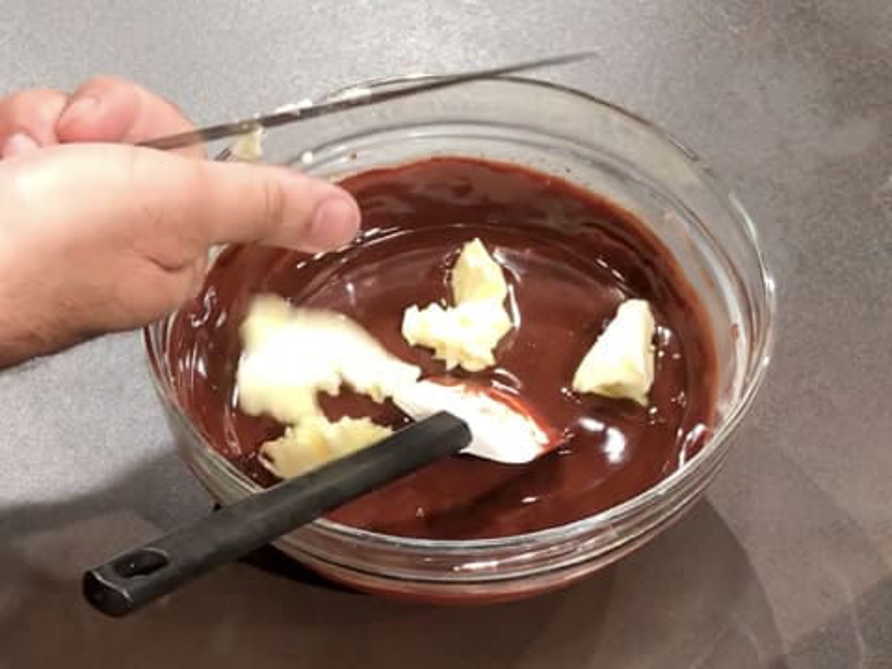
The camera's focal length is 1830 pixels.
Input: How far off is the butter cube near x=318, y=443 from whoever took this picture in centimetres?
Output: 67.2 centimetres
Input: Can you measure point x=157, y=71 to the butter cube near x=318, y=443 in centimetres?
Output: 28.2 centimetres
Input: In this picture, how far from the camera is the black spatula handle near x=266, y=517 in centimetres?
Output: 57.0 centimetres
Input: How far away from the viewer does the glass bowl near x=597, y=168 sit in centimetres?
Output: 77.1 centimetres
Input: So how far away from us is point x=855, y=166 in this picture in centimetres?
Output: 83.3 centimetres
